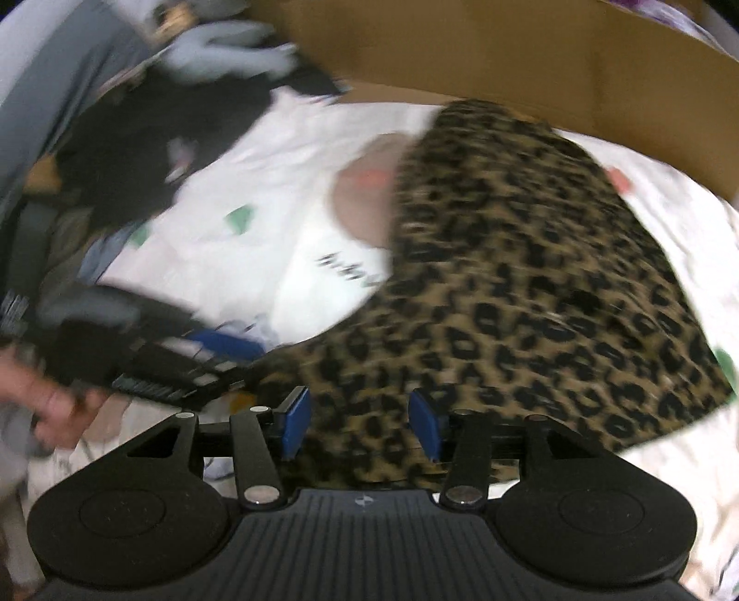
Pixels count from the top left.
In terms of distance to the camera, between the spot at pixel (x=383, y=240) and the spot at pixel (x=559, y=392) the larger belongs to the spot at pixel (x=383, y=240).
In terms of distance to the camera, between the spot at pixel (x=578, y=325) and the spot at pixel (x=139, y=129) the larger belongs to the spot at pixel (x=139, y=129).
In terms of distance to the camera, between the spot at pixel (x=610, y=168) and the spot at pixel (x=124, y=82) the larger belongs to the spot at pixel (x=124, y=82).
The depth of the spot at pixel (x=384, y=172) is 39cm.
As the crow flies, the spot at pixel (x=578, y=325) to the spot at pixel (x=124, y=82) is 77cm.
